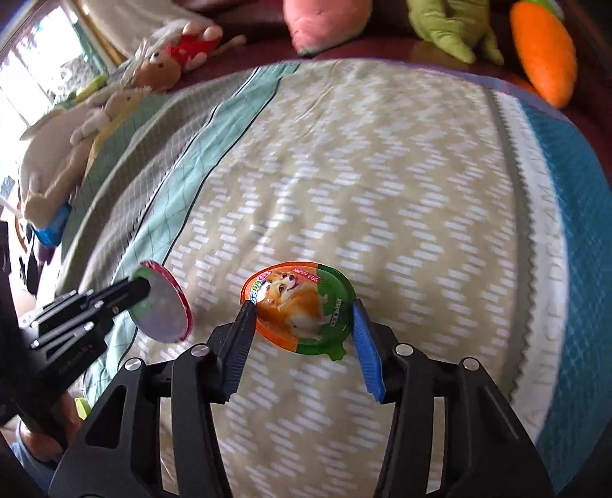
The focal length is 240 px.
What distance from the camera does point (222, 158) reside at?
227 millimetres

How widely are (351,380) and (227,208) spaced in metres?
0.164

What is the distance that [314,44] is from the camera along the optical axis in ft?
1.493

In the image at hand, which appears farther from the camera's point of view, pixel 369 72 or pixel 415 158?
pixel 369 72

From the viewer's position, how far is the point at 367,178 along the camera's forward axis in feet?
0.564

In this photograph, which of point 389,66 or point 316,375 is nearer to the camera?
point 316,375

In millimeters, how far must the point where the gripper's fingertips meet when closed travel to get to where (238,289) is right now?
56

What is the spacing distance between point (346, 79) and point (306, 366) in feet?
1.023

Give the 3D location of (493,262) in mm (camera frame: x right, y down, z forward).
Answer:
(132, 11, 122)

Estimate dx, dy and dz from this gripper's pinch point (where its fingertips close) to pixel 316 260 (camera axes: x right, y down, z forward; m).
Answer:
(0.008, -0.028, 0.026)

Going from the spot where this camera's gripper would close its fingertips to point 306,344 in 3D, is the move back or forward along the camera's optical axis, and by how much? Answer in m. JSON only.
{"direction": "back", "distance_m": 0.021}

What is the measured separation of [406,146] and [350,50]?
0.460 m

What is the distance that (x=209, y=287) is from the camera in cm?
16.7

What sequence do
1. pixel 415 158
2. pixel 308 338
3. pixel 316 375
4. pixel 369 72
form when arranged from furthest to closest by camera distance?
1. pixel 369 72
2. pixel 415 158
3. pixel 316 375
4. pixel 308 338

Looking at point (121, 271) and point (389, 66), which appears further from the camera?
point (389, 66)

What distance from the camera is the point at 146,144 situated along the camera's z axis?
0.292 metres

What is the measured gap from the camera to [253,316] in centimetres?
10.7

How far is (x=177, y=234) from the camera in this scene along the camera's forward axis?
198 millimetres

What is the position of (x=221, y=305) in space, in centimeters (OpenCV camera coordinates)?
(-5.8, 4.2, 15.9)

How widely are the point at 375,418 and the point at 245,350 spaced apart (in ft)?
0.289

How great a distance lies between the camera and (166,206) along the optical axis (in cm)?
22.0

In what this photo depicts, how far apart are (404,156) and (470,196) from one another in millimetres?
65

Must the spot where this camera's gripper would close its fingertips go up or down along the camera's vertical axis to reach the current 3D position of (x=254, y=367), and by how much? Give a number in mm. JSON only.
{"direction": "down", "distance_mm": 41}

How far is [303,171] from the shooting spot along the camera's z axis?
7.51 inches

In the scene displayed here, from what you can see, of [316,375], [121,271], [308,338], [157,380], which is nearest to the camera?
[157,380]

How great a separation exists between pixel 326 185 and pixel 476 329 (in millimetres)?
150

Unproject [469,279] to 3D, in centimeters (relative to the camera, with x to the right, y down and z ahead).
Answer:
(10.8, 2.1, 12.4)
